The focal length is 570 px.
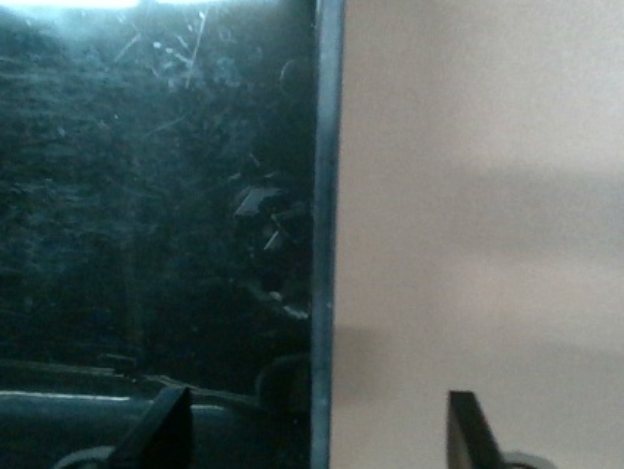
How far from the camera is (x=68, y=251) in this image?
0.726 ft

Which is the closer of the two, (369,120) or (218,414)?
(369,120)

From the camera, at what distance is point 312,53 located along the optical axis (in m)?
0.191

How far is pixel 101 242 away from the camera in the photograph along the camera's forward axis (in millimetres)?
219

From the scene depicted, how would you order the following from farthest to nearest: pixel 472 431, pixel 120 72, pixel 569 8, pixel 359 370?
1. pixel 359 370
2. pixel 120 72
3. pixel 569 8
4. pixel 472 431

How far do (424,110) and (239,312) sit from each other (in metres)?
0.102

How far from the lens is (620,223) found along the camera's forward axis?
0.639 ft

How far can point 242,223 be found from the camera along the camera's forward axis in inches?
8.27

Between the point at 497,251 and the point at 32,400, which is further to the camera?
the point at 32,400

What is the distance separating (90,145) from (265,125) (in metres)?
0.065

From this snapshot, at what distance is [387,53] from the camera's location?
190 mm

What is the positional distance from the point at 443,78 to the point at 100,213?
0.438ft

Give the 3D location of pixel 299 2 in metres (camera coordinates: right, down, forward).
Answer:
(-0.004, -0.078, 0.187)

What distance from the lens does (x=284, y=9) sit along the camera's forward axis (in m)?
0.188

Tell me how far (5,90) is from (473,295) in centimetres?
18.5

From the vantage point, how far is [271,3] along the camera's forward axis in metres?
0.188

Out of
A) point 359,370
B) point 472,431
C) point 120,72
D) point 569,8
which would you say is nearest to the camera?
point 472,431

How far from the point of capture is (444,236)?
20.4 centimetres

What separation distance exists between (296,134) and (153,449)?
111 millimetres

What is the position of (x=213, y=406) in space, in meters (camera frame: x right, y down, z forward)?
(-0.039, 0.068, 0.231)

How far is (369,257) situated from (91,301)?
108 mm

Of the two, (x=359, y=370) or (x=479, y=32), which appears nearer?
(x=479, y=32)

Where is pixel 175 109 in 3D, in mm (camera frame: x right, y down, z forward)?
(-48, -44, 202)
